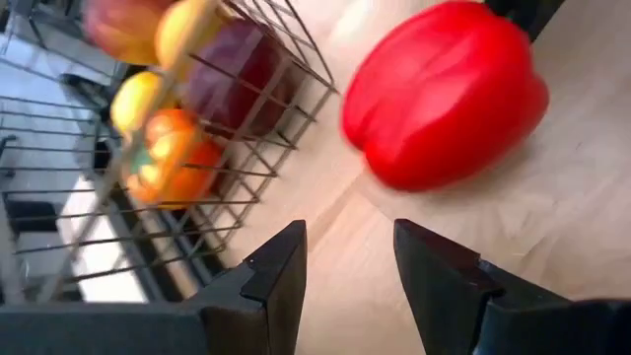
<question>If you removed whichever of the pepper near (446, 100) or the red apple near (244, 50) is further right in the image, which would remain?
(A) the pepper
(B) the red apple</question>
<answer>(B) the red apple</answer>
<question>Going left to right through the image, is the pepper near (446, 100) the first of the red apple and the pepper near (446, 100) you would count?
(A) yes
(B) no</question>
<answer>(B) no</answer>
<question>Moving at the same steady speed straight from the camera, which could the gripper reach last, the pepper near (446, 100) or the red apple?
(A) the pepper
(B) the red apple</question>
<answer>(B) the red apple</answer>
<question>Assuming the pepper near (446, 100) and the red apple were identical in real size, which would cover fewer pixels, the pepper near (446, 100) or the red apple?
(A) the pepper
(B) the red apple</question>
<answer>(B) the red apple</answer>
